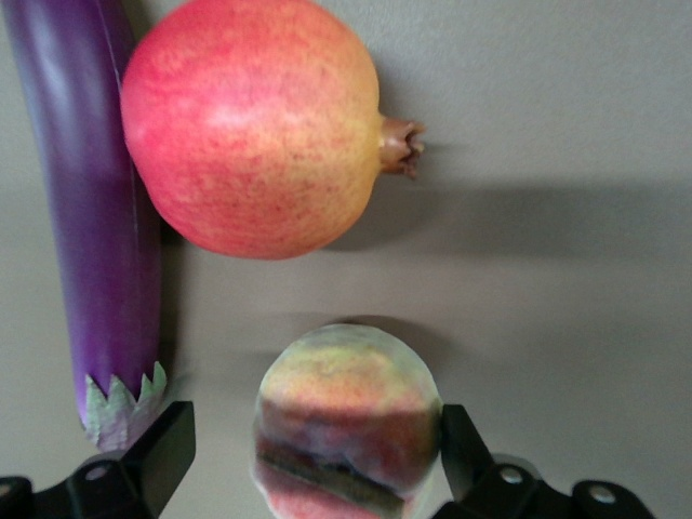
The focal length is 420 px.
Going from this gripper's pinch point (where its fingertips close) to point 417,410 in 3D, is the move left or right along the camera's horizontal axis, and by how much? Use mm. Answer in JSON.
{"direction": "right", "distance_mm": 34}

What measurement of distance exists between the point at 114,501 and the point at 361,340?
8.5cm

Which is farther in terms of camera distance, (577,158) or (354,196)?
(577,158)

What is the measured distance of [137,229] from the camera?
0.167m

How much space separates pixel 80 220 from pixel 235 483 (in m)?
0.164

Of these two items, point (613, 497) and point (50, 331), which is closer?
point (613, 497)

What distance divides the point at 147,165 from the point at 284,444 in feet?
0.320

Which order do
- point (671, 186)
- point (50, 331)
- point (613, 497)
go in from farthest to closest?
point (50, 331)
point (671, 186)
point (613, 497)

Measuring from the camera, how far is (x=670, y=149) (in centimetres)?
14.7

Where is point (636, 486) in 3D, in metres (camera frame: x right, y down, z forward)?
(0.130, 0.102, 0.188)

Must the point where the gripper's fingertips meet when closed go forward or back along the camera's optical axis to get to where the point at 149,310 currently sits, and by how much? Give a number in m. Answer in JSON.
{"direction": "forward", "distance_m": 0.019}

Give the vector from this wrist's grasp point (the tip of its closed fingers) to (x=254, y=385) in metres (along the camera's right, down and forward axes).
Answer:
(-0.037, 0.003, 0.046)

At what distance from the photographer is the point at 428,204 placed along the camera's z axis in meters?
0.168

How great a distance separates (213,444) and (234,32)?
8.14 inches

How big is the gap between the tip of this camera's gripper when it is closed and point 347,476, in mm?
32

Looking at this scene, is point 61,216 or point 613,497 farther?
point 61,216

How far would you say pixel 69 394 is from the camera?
0.235 m

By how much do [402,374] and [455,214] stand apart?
67 millimetres

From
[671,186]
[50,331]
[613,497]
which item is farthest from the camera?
[50,331]

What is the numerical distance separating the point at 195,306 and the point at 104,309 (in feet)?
0.135

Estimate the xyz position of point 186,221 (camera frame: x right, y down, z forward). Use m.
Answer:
(-0.044, -0.011, 0.114)

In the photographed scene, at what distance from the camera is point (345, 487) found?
0.136m

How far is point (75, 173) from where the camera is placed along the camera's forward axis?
15.1cm

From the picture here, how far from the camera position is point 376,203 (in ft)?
0.563

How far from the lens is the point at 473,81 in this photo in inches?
5.99

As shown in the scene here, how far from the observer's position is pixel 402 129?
4.69 inches

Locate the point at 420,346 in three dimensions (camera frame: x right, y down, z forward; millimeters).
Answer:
(32, 38, 187)
